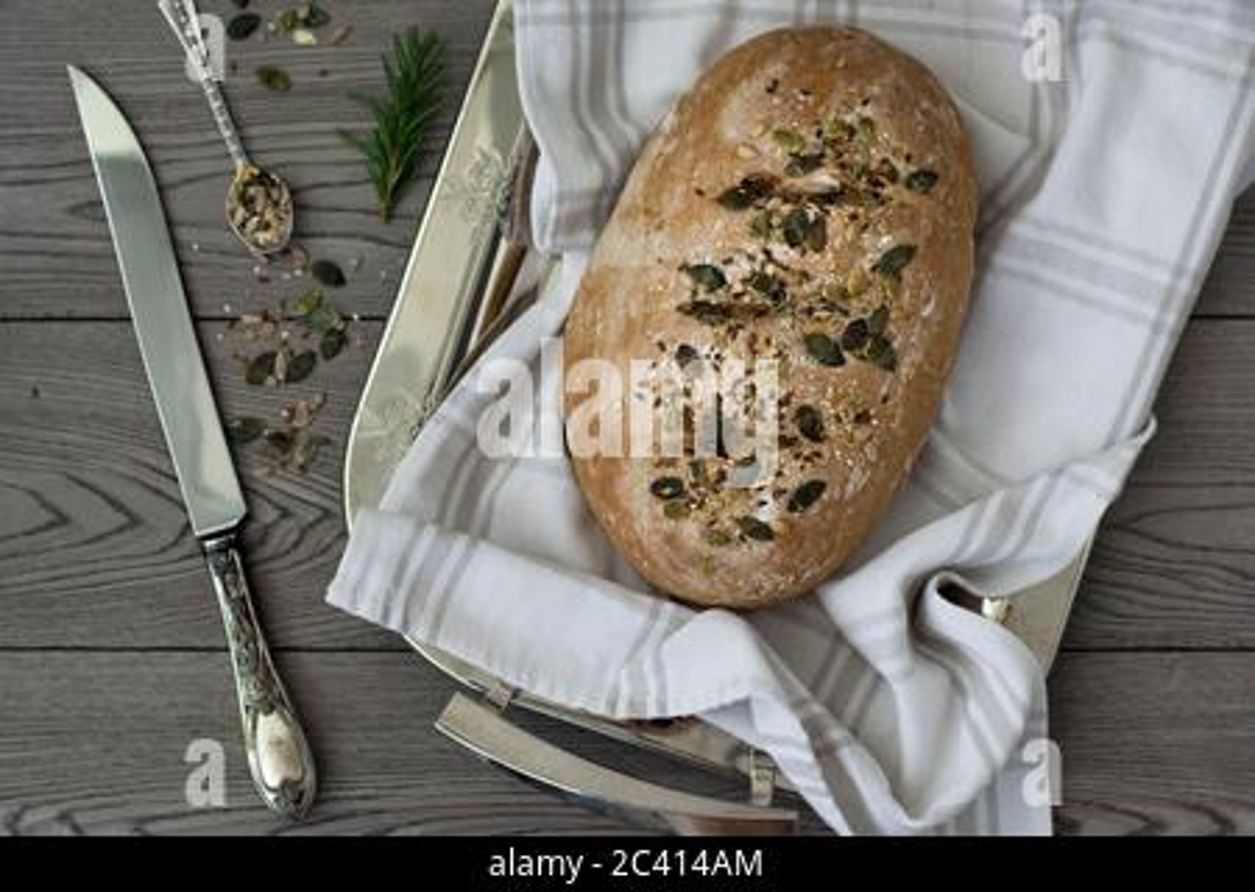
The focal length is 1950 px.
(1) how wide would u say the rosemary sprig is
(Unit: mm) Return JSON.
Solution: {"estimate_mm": 34}
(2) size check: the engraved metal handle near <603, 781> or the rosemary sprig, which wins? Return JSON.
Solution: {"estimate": "engraved metal handle"}
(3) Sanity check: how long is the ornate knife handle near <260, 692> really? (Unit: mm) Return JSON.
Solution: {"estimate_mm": 128}
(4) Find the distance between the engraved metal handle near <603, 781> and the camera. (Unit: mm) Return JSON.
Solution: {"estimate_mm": 835}
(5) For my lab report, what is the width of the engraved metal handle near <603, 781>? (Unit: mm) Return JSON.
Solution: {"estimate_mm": 19}
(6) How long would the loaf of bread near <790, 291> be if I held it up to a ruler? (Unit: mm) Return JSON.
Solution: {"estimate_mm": 238}
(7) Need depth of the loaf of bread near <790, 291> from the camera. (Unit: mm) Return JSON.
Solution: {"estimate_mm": 771}
